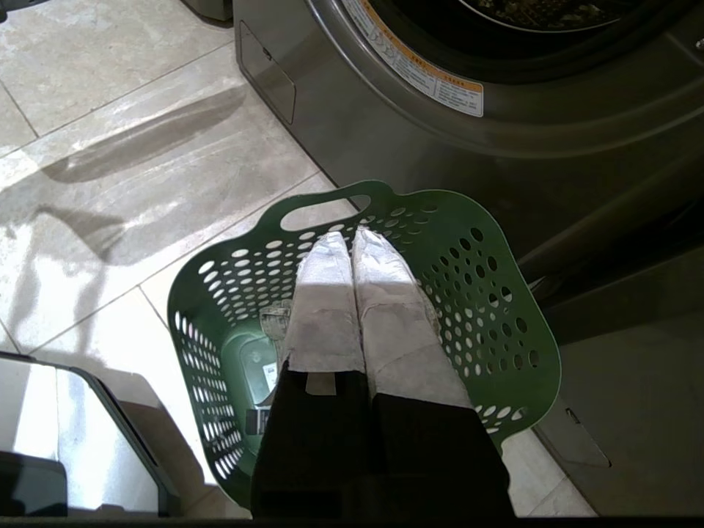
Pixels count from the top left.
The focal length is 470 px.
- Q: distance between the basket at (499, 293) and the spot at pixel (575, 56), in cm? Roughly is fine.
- 27 centimetres
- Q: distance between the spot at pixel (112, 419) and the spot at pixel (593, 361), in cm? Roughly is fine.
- 55 centimetres
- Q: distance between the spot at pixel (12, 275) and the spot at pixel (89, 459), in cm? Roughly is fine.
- 43 centimetres
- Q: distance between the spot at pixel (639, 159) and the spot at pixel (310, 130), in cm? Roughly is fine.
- 52 centimetres
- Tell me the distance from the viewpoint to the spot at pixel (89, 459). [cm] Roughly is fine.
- 45 centimetres
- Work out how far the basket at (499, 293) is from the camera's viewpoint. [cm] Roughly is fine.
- 58 centimetres
